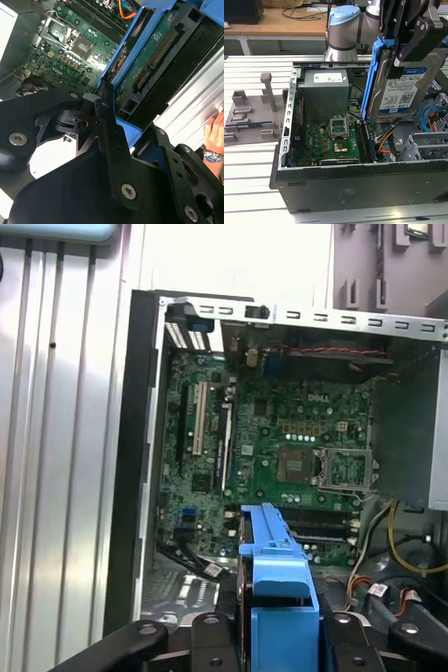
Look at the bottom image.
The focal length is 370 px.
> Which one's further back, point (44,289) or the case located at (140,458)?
point (44,289)
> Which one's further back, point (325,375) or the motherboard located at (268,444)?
the motherboard located at (268,444)
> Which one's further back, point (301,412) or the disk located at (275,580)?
point (301,412)
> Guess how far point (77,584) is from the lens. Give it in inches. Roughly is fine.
19 in
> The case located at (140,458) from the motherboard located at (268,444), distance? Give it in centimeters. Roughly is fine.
19 cm
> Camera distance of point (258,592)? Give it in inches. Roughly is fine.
5 in
